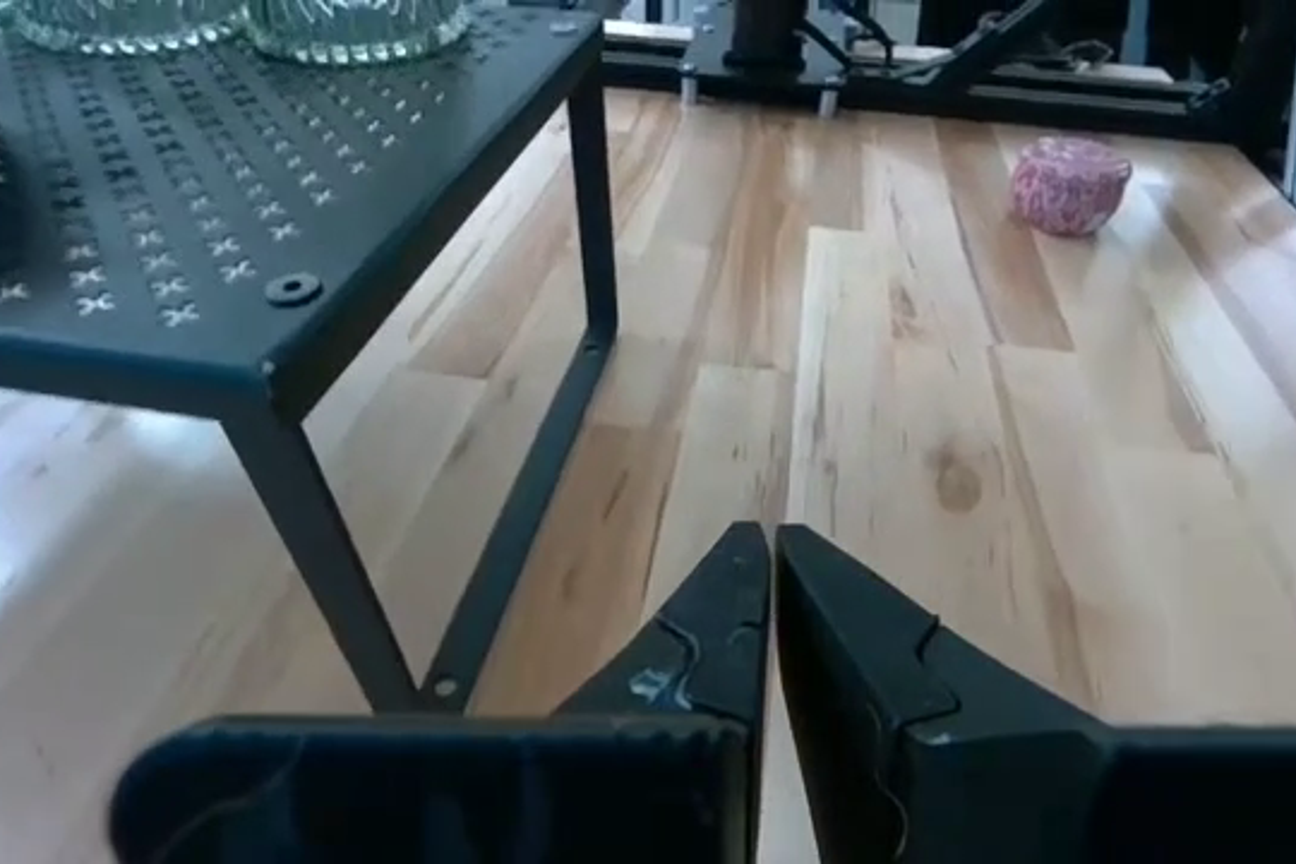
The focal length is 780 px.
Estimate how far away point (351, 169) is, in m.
0.179
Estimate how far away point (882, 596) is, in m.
0.081
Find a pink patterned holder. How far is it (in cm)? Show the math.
Pixel: (1074, 171)
Edges: (1016, 165), (1119, 205)
Size in the image = √((1119 - 1016)² + (205 - 165)²) = 110 px
Real size ≈ 6.3 cm
Distance from the camera = focal length × real size / size in the image = 780 × 6.3 / 110 = 44.7 cm
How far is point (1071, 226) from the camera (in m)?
0.459
